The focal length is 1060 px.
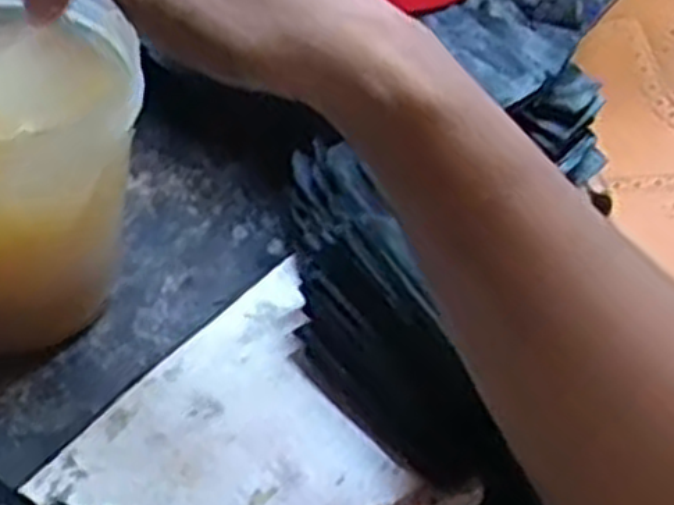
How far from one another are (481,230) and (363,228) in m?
0.11

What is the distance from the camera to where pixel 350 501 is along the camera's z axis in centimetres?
40.8

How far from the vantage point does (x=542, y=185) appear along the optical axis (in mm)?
336

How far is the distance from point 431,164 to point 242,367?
162mm

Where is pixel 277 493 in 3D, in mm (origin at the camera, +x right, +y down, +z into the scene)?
(-23, 91, 406)

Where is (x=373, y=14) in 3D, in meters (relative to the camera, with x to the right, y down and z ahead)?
(0.010, -0.071, 0.314)

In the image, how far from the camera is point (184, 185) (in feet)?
1.81

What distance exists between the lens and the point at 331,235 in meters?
0.44

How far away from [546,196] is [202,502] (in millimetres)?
170

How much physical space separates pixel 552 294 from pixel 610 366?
0.094 ft

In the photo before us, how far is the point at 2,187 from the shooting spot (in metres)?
0.37

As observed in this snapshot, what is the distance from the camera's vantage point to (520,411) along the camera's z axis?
0.36 metres

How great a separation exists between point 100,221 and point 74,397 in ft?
0.26

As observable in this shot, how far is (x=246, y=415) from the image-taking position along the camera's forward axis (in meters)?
0.43

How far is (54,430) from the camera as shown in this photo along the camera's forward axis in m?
0.43

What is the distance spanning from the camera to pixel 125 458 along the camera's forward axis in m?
0.40

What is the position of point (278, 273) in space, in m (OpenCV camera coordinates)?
(-0.027, 0.009, 0.487)
